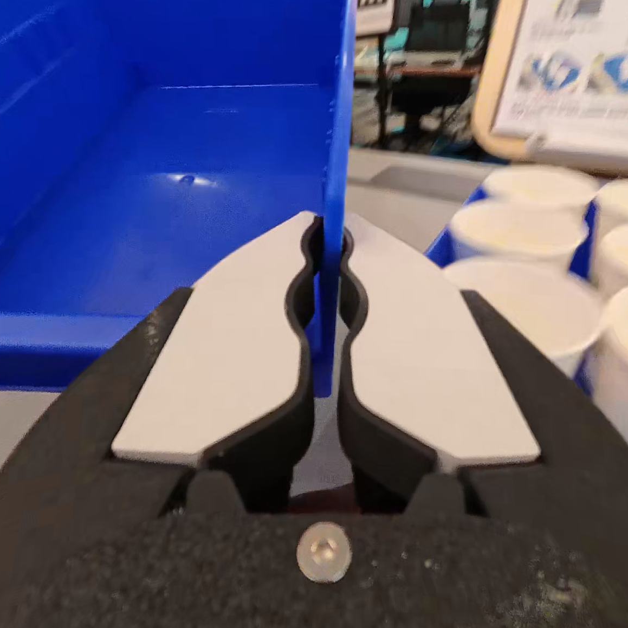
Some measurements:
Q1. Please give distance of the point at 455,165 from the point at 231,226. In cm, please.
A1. 62 centimeters.

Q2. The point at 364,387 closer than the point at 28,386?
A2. Yes.

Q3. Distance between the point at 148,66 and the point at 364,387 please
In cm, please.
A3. 36 centimeters.

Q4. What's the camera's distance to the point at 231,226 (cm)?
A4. 24 centimeters.

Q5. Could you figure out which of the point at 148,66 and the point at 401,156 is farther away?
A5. The point at 401,156.

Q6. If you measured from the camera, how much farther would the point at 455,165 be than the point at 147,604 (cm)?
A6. 68 centimeters.

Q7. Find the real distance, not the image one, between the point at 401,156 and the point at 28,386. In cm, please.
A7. 77 centimeters.

